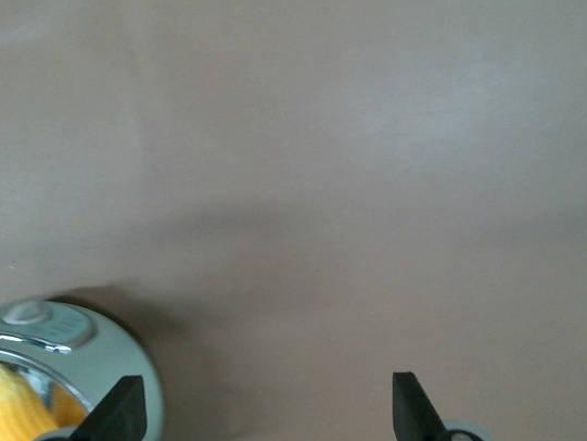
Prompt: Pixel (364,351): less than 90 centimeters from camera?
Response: yes

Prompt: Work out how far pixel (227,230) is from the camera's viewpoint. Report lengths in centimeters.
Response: about 47.5 centimeters

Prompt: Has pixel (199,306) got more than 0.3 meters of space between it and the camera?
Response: yes

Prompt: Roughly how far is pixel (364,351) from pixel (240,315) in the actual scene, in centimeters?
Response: about 15.0 centimeters

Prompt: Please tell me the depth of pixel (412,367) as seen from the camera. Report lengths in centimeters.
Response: about 48.4 centimeters

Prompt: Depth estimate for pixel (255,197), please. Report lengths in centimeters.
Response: about 46.8 centimeters

